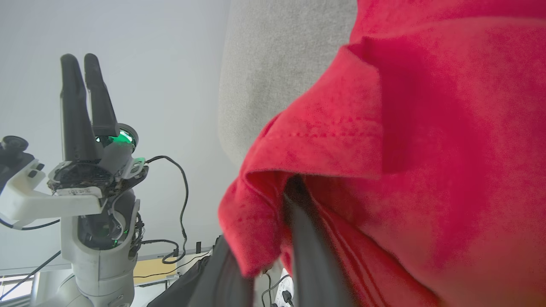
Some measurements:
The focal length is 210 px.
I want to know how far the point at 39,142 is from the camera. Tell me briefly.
The point at 39,142 appears at a camera distance of 54.6 centimetres.
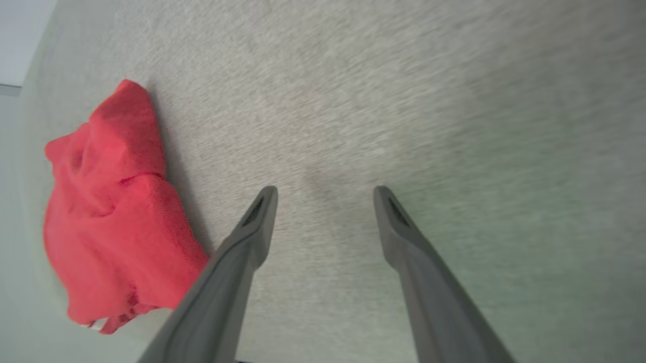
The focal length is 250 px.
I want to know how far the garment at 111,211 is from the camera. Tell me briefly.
The garment at 111,211 appears at a camera distance of 15.4 centimetres.
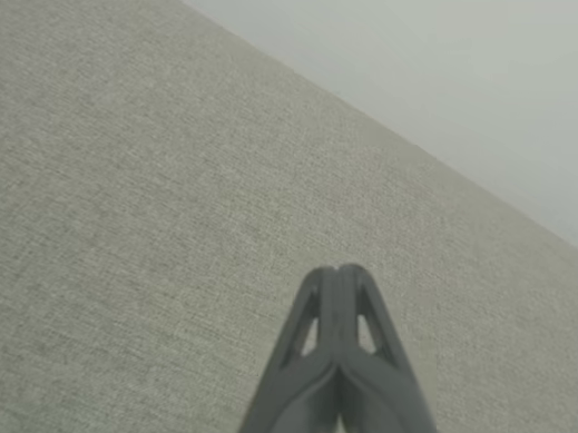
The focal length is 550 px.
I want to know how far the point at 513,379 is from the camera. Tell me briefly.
The point at 513,379 appears at a camera distance of 28.6 centimetres.
